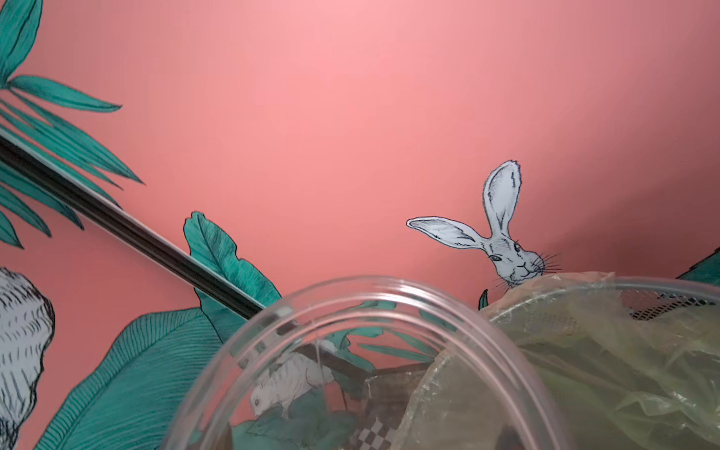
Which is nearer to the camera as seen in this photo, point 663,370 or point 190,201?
point 663,370

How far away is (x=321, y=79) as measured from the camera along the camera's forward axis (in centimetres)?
40.7

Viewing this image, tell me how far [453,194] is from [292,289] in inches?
15.41

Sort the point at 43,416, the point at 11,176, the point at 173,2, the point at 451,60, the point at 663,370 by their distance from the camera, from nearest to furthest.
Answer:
the point at 663,370
the point at 451,60
the point at 173,2
the point at 43,416
the point at 11,176

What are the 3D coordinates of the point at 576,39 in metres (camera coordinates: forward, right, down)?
(0.313, 0.196, -0.155)

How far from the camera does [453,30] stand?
1.114ft

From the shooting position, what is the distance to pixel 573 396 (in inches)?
10.15

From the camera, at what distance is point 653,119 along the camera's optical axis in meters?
0.33

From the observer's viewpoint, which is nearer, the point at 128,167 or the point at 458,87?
the point at 458,87

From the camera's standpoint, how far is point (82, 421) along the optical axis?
1.699ft

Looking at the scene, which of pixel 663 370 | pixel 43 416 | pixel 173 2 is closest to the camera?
pixel 663 370

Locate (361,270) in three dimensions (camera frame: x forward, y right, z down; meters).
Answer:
(0.590, 0.003, 0.077)

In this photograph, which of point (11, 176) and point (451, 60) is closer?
point (451, 60)

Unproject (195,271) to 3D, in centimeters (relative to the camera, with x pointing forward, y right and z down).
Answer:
(71.6, -35.8, 9.6)

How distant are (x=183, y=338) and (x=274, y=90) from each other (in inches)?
19.90

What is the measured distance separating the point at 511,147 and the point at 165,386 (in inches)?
27.15

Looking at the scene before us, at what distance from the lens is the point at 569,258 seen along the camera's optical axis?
452 mm

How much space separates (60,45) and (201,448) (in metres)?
0.61

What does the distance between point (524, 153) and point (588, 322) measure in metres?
0.22

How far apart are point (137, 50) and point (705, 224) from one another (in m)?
0.71

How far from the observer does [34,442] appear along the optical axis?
47.7 centimetres

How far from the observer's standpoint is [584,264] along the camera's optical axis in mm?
450

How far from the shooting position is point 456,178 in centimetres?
43.0
